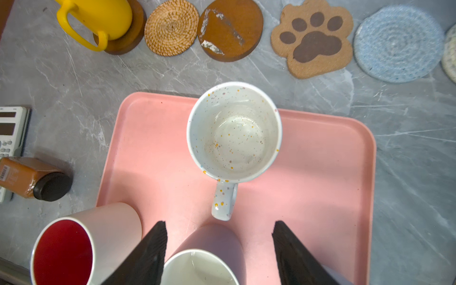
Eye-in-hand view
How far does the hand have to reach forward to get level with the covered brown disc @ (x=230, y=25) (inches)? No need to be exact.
Around 10 inches to go.

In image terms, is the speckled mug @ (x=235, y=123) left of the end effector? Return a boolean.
False

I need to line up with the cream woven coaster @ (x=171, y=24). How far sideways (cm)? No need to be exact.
Approximately 9 centimeters left.

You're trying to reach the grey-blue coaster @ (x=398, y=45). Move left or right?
Right, that's it.

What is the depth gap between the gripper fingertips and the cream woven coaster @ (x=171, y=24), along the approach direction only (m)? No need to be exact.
It's 0.29 meters.

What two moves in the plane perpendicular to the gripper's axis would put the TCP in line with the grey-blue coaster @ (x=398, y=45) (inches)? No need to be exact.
Go 10 inches right and 4 inches up.

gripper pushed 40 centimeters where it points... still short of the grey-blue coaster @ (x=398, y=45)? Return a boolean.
False

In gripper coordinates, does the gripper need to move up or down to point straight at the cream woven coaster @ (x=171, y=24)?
Go up.

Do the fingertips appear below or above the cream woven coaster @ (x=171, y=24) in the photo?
The fingertips appear below the cream woven coaster @ (x=171, y=24) in the photo.

